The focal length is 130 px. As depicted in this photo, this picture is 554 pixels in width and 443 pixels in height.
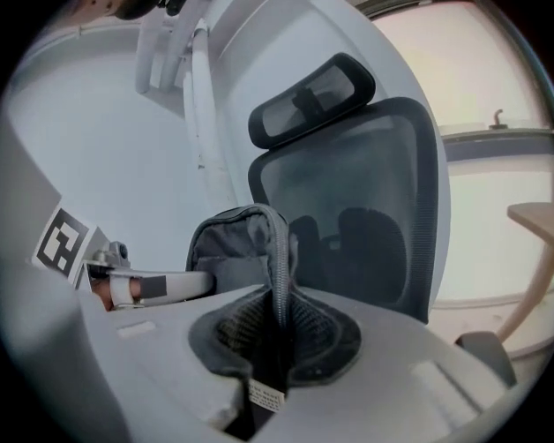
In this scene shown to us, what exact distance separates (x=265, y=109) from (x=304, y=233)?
40.0 centimetres

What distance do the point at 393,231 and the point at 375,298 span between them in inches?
6.01

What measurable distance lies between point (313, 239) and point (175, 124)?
1189 mm

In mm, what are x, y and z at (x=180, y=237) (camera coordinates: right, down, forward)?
(-630, 108, 757)

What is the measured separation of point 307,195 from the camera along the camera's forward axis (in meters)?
0.34

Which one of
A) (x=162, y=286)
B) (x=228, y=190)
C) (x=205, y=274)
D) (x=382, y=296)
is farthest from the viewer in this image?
(x=228, y=190)

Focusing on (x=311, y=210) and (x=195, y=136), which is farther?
(x=195, y=136)

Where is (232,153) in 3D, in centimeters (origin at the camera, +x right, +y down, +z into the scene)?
(-23.9, -36.5, 64.4)

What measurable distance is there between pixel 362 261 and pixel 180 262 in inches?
38.25

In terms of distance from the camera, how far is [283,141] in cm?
36.7

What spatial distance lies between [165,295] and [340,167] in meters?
0.37

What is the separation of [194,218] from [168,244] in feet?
0.79

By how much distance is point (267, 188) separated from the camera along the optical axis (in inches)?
17.18

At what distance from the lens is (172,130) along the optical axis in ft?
2.28

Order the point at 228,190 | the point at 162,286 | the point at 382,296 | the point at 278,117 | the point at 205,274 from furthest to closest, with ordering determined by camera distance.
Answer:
the point at 228,190
the point at 278,117
the point at 382,296
the point at 205,274
the point at 162,286

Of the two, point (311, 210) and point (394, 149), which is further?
point (311, 210)

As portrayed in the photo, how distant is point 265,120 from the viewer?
1.154 feet

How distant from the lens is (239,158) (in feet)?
2.00

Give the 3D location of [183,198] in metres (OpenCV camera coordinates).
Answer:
(-0.628, -0.149, 0.777)

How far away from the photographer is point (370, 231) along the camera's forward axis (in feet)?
0.79

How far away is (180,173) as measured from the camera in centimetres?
76.2

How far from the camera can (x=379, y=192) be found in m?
0.23

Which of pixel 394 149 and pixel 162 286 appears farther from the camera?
pixel 394 149
